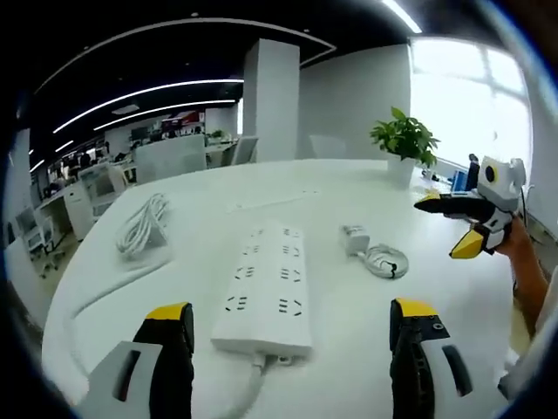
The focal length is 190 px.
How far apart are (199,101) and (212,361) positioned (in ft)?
17.787

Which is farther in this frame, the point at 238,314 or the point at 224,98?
the point at 224,98

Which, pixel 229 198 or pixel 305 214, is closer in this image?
pixel 305 214

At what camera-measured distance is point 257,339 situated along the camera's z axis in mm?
123

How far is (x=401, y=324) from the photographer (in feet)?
0.217

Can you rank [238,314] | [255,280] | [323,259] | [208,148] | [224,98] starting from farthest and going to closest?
[224,98]
[208,148]
[323,259]
[255,280]
[238,314]

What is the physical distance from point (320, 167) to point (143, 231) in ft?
2.759

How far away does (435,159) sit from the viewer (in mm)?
642

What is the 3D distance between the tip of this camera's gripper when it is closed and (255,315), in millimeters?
49

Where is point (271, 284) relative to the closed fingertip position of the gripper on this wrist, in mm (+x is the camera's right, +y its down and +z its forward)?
(-13, 19, 60)

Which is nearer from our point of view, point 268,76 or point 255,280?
point 255,280

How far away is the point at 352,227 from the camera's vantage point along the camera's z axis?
286 millimetres

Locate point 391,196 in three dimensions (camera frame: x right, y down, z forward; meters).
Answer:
(0.356, -0.071, 0.548)

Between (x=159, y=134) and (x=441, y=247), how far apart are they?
5.509 metres

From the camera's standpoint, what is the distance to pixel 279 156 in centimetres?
269.6

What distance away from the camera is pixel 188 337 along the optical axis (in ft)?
0.236

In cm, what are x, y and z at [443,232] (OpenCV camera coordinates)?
(38.9, 3.7, 33.4)

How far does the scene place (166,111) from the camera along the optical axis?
3557 millimetres

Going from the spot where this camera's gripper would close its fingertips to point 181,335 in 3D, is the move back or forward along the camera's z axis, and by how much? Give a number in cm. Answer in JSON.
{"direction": "back", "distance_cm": 6.0}

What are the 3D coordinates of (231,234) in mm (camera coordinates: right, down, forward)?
(-103, 31, 334)

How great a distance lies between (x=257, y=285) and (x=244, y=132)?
10.013ft

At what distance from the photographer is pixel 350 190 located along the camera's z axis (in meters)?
0.583

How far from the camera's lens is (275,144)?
2.584 metres

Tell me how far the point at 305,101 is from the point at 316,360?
3.791 m

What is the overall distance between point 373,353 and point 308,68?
4.013 m

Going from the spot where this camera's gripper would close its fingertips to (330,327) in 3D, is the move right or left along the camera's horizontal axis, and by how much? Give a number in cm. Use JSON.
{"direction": "right", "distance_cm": 4.8}

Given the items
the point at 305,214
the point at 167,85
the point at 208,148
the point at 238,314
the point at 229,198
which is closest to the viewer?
the point at 238,314
